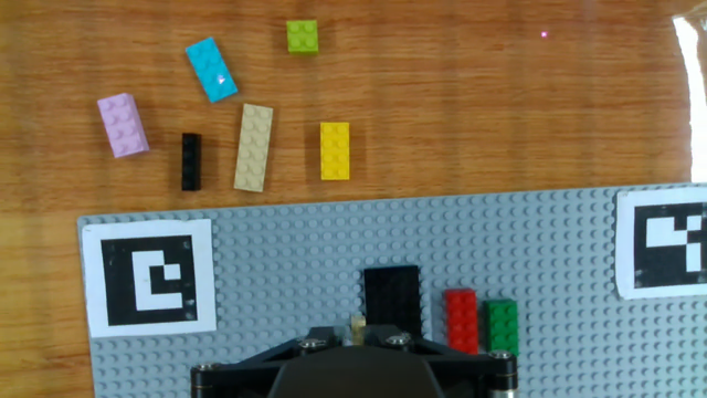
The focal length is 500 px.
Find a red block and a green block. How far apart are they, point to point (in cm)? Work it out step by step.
Red block: pixel (461, 321), depth ≈ 28.8 cm
Green block: pixel (503, 325), depth ≈ 28.9 cm
Gap in the image plane ≈ 2.5 cm
Depth gap = 28.9 − 28.8 = 0.1 cm
Distance = √(gap in the image plane² + depth gap²) = √(2.5² + 0.1²) = 2.5 cm
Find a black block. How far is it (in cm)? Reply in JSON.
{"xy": [393, 301], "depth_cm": 28.8}
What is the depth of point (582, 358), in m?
0.30
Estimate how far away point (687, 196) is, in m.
0.30
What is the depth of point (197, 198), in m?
0.28
